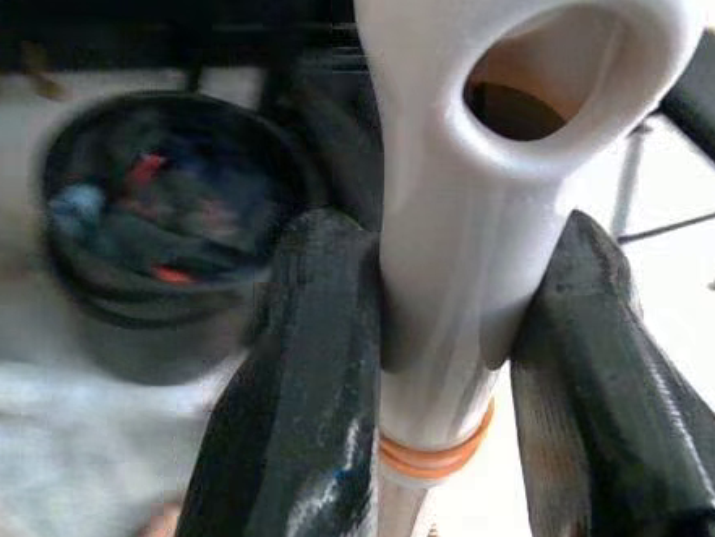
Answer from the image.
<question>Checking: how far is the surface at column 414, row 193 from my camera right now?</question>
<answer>7 centimeters.</answer>
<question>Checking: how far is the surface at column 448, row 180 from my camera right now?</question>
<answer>7 centimeters.</answer>
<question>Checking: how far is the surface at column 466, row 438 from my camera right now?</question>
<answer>11 centimeters.</answer>
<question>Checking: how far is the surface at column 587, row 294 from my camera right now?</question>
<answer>7 centimeters.</answer>
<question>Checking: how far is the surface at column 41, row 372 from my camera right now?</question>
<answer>82 centimeters.</answer>
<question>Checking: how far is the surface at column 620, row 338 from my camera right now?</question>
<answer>7 centimeters.</answer>
